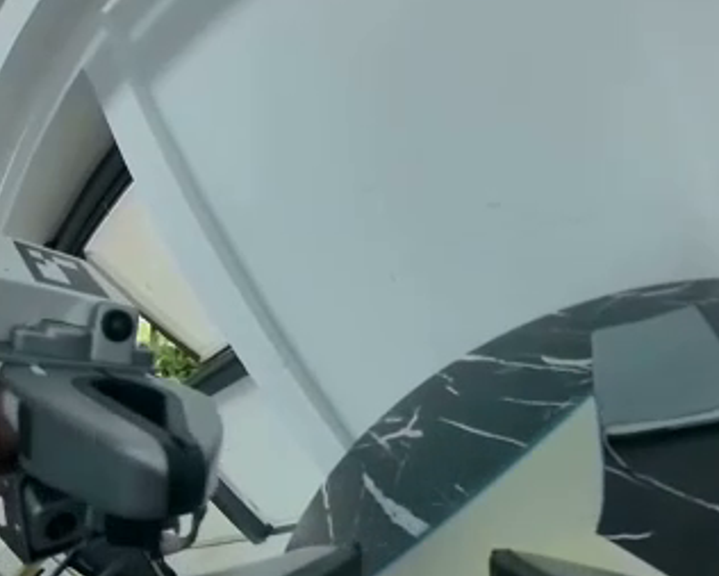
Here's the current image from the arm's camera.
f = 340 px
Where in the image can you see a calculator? not in this picture
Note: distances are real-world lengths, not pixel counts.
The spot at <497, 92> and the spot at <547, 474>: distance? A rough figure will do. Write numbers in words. sixty-two centimetres
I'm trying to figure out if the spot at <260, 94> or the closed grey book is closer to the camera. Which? the closed grey book
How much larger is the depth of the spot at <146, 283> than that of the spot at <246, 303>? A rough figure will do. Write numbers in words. seventy-three centimetres
